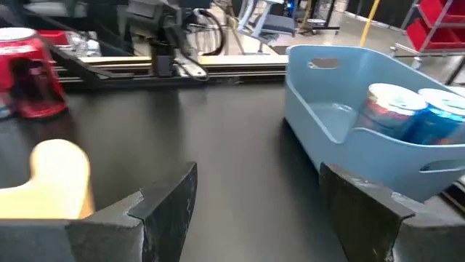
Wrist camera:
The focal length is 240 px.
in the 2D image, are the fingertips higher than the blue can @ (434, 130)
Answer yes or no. No
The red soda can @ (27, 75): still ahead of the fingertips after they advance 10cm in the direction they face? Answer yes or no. Yes
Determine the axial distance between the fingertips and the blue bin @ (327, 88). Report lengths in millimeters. 384mm
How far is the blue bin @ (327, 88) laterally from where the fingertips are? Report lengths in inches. Right: 6.9in
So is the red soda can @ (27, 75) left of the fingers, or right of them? Left
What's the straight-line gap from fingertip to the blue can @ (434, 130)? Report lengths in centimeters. 22.6cm
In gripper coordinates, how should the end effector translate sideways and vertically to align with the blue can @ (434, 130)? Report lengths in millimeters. Right: 188mm, down: 25mm
